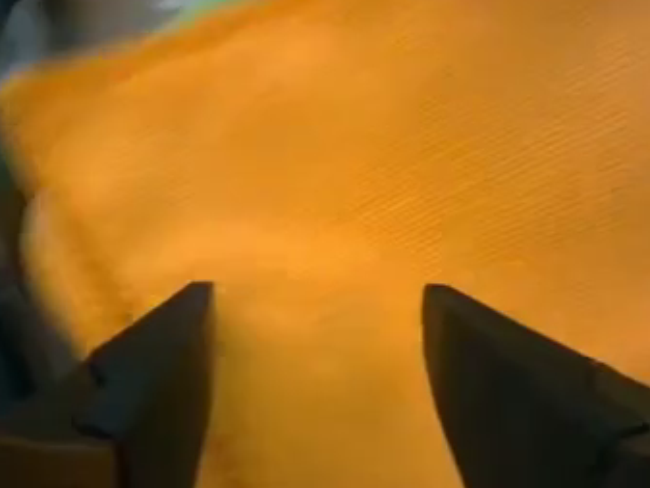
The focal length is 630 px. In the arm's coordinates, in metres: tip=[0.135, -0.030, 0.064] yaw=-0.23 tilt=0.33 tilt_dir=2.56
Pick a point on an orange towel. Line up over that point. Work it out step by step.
Orange towel: pixel (508, 99)
Spot straight below the gripper: (368, 227)
Offset right in the image ≈ 0.031 m
Offset up in the image ≈ 0.033 m
Image right, in the arm's axes = (cos(yaw), sin(yaw)) = (cos(-0.23), sin(-0.23)) = (0.974, -0.228)
Image up, in the arm's axes = (-sin(yaw), cos(yaw)) = (0.228, 0.974)
Move = offset right * image right + offset up * image up = 0.031 * (0.974, -0.228) + 0.033 * (0.228, 0.974) = (0.038, 0.025) m
Goal = tip + move = (0.135, -0.030) + (0.038, 0.025) = (0.173, -0.005) m
Distance to move = sqrt(0.038^2 + 0.025^2) = 0.045 m
Lined up already (within 0.02 m)? 0.045 >= 0.02, so no
